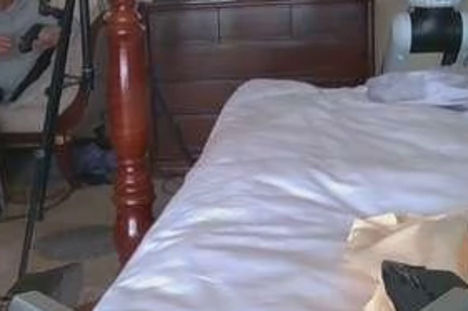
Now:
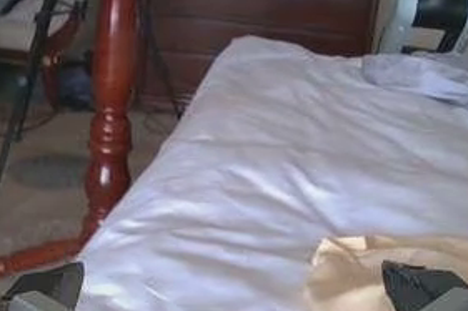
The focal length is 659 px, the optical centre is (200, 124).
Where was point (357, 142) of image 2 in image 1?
[373, 147]
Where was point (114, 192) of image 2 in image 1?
hidden
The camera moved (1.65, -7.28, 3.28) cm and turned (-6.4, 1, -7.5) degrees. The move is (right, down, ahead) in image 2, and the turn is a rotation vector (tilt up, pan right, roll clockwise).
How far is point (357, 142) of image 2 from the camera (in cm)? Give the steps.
In image 1: (373, 147)
Lens distortion: small
Without the rotation = (373, 147) rotated by (6.4, -1, 7.5) degrees = (361, 95)
Shift in y = 95 - 142 = -47 px
Pixels from centre = 95 - 124 = -29 px
Depth = (focal length * move down - pixels from centre * move ahead) / shift = (659 * (-7.28) - (-29) * 3.28) / (-47) = (-4797.52 - (-95.12)) / (-47) = -4702.4 / (-47) = 100.1 cm
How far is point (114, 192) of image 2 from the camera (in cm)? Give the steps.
In image 1: hidden, so can't triangulate
Estimated depth ≈ 149.3 cm
